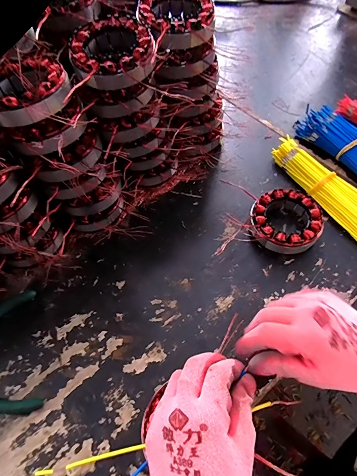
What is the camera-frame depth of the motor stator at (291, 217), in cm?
38.2
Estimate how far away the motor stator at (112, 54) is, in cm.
30.5
